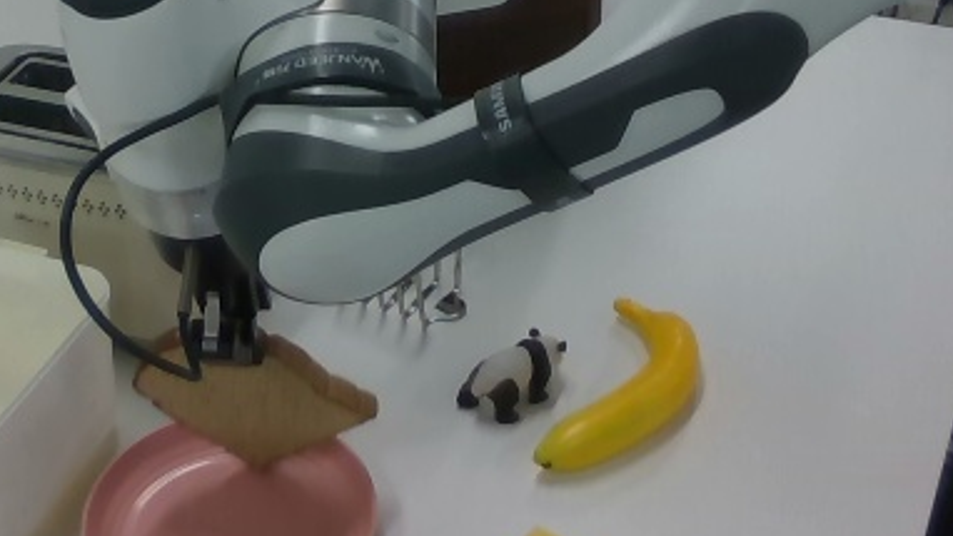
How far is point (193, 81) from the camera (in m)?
0.704
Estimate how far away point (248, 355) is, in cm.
90.6
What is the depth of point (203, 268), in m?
0.839
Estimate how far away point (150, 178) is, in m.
0.762
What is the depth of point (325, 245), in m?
0.643
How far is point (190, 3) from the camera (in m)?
0.676
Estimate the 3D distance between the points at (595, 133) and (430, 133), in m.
0.067
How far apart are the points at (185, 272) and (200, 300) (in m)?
0.024
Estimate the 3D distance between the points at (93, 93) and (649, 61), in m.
0.262
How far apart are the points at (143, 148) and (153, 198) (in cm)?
4.2
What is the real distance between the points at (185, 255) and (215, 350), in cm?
6.4
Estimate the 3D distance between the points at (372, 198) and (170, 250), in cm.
22.8
